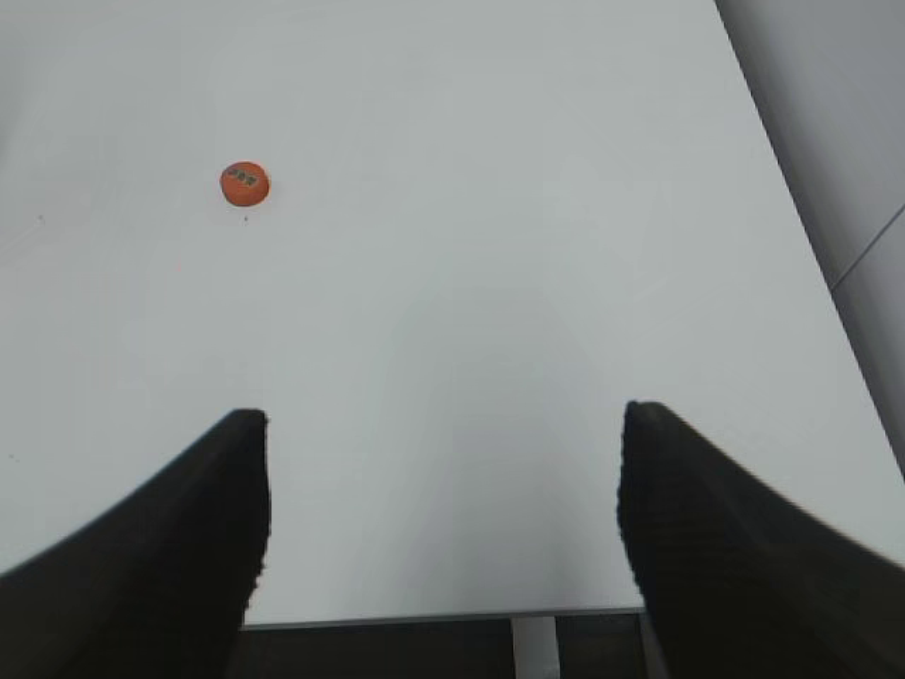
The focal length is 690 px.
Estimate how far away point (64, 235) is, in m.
0.440
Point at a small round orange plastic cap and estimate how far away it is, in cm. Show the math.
Position in the image: (243, 180)
Edges: (221, 183), (269, 183)
Size in the image = 269 - 221 = 48 px
Actual size ≈ 3.0 cm
Depth = focal length · actual size / size in the image = 690 · 3.0 / 48 = 43.1 cm
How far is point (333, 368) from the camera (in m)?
0.396
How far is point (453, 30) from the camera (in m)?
0.551
